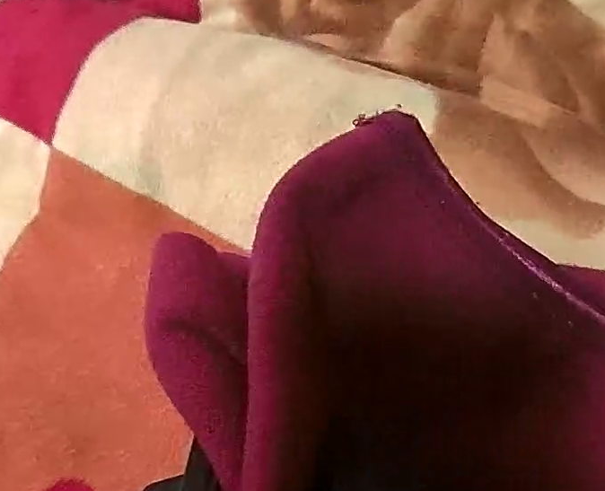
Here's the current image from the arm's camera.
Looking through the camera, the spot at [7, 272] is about 0.206 m away.
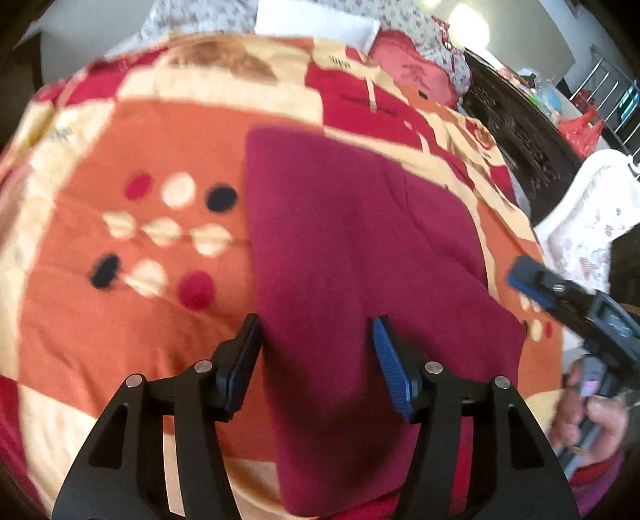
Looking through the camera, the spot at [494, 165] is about 0.534 m away.
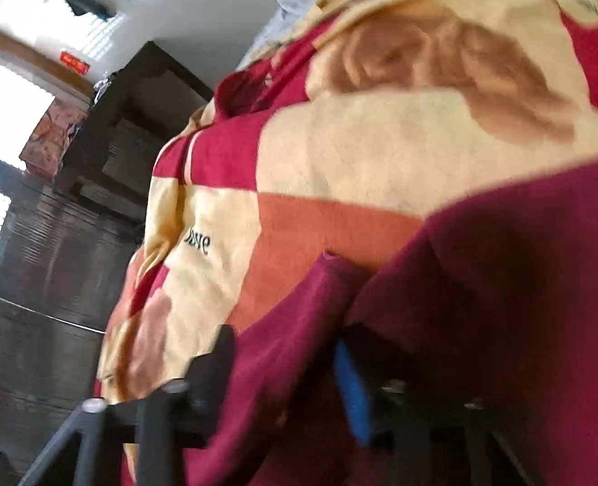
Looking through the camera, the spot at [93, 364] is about 1.748 m away.
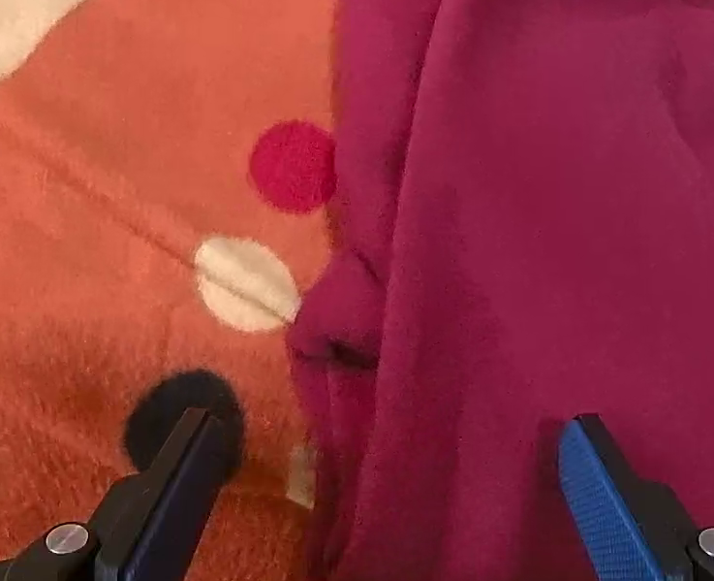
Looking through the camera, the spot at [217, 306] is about 0.148 m away.
